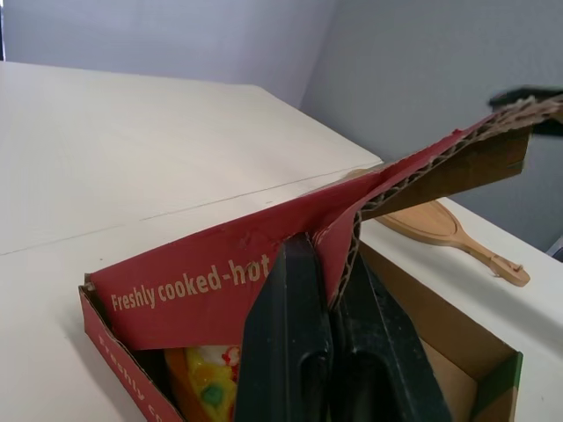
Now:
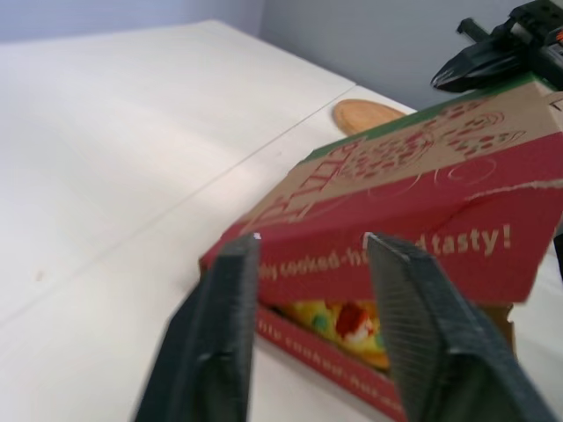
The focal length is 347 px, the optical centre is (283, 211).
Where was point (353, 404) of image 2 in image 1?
out of view
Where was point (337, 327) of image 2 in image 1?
[230, 414]
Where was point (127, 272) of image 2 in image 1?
[7, 282]
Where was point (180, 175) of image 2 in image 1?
[140, 198]
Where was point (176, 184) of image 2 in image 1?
[130, 205]
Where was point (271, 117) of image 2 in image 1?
[273, 168]
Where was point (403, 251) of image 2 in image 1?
on the gripper
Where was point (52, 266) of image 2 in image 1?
out of view
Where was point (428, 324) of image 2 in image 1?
on the gripper
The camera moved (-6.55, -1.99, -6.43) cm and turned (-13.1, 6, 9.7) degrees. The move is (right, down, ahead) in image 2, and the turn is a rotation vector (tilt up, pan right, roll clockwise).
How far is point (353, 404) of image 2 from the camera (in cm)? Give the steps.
In image 1: out of view, so can't triangulate
Depth: about 22.9 cm
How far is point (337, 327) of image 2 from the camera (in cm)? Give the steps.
In image 1: (230, 414)
Lens distortion: small
Without the rotation = (230, 414) rotated by (13.1, -6, -9.7) degrees = (225, 329)
Shift in x = 225 - 337 = -112 px
Pixels from centre = 225 - 283 = -58 px
Depth = (focal length * move right - pixels from centre * move ahead) / shift = (347 * (-6.55) - (-58) * (-6.43)) / (-112) = (-2272.85 - 372.94) / (-112) = -2645.79 / (-112) = 23.6 cm
